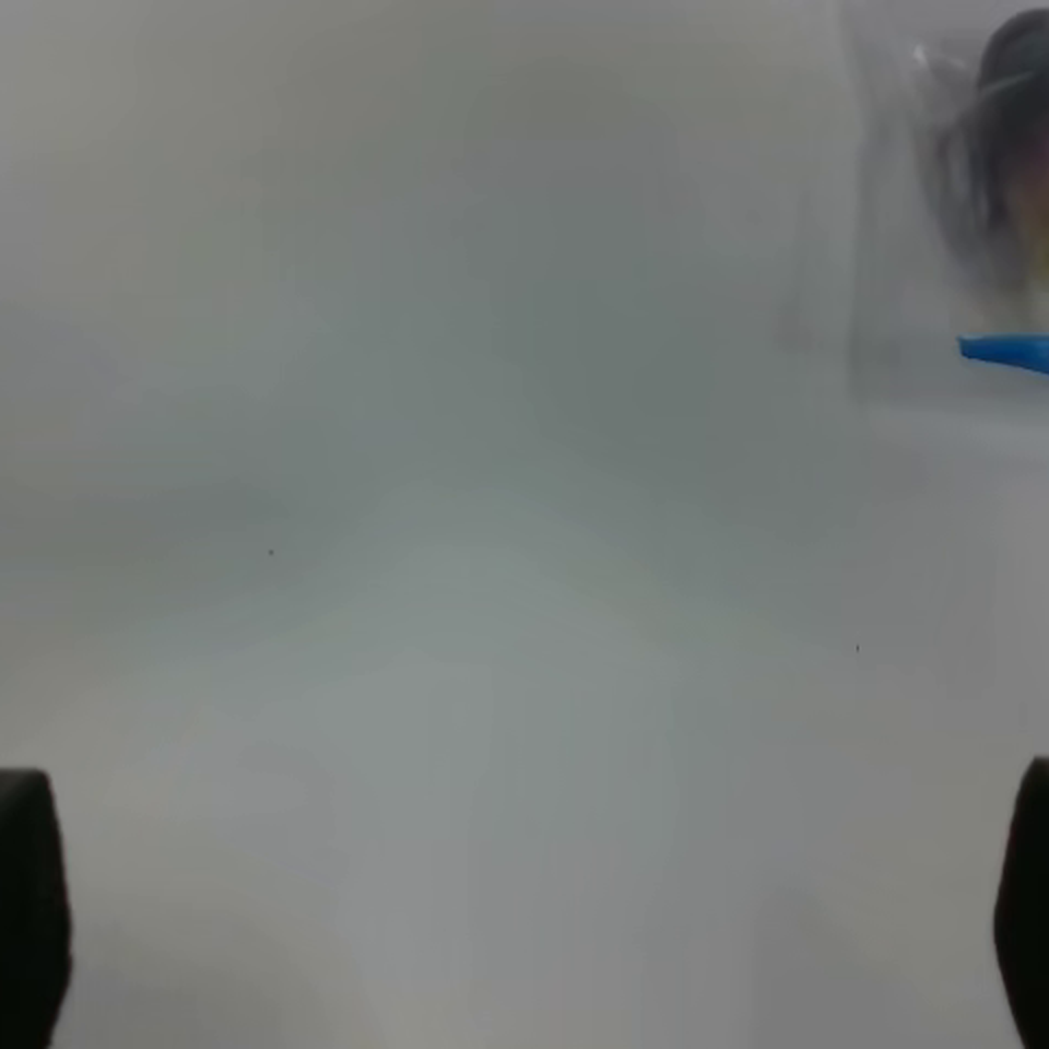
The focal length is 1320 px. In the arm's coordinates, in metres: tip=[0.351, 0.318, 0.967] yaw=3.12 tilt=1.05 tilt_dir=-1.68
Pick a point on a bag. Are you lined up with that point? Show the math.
Bag: pixel (897, 243)
Spot straight below the gripper: below the image
Error right in the image ~ 0.182 m
Error up in the image ~ 0.341 m
Image right, in the arm's axes = (cos(yaw), sin(yaw)) = (cos(3.12), sin(3.12)) = (-1.000, 0.022)
Image up, in the arm's axes = (-sin(yaw), cos(yaw)) = (-0.022, -1.000)
Move = error right * image right + error up * image up = 0.182 * (-1.000, 0.022) + 0.341 * (-0.022, -1.000) = (-0.190, -0.337) m
Target = tip + move = (0.351, 0.318) + (-0.190, -0.337) = (0.161, -0.019) m
Distance to move = sqrt((-0.190)**2 + (-0.337)**2) = 0.387 m
Lined up (within 0.02 m)? 0.387 >= 0.02, so no
